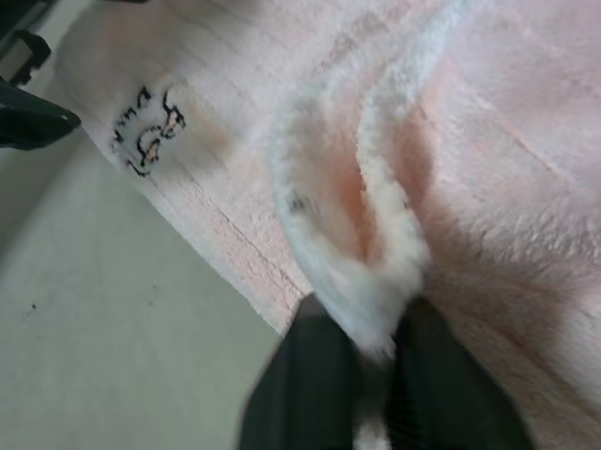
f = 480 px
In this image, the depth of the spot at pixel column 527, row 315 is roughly 3.3 inches.
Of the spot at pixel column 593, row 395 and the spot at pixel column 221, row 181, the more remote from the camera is the spot at pixel column 221, row 181.
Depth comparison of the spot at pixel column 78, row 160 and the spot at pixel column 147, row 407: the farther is the spot at pixel column 78, row 160.
